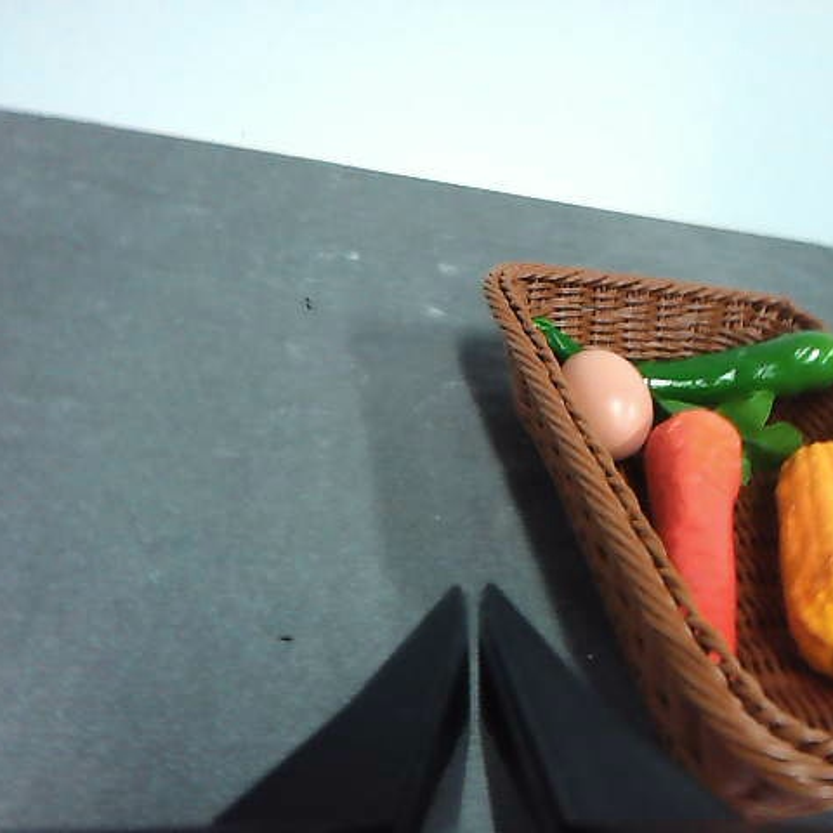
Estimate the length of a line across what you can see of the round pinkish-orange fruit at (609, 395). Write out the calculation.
Real size ≈ 5.3 cm
Edge pixels: (582, 351), (641, 445)
Size in pixels = √((641 - 582)² + (445 - 351)²) = 111 px
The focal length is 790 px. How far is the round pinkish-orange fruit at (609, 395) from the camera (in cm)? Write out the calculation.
Distance = focal length × real size / size in pixels = 790 × 5.3 / 111 = 37.7 cm
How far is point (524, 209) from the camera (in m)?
0.72
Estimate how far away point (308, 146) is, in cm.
69.0
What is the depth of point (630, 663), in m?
0.28
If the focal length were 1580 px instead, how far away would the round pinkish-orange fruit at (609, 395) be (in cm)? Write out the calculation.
Distance = focal length × real size / size in pixels = 1580 × 5.3 / 111 = 75.4 cm
